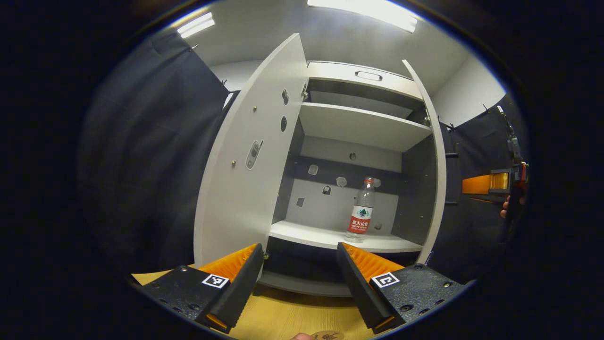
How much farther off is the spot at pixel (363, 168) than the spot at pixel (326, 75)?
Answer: Subtracting the depth of the spot at pixel (326, 75) from that of the spot at pixel (363, 168) gives 181mm.
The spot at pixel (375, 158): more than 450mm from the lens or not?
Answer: yes
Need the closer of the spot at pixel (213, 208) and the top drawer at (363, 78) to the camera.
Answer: Depth-wise, of the spot at pixel (213, 208) and the top drawer at (363, 78), the nearer is the spot at pixel (213, 208).
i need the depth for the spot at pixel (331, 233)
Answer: The camera is separated from the spot at pixel (331, 233) by 479mm.
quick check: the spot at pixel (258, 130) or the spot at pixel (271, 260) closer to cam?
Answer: Of the two, the spot at pixel (258, 130) and the spot at pixel (271, 260), the one nearest the camera is the spot at pixel (258, 130).
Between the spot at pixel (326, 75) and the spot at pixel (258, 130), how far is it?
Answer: The segment joining the spot at pixel (258, 130) and the spot at pixel (326, 75) has a length of 428mm.
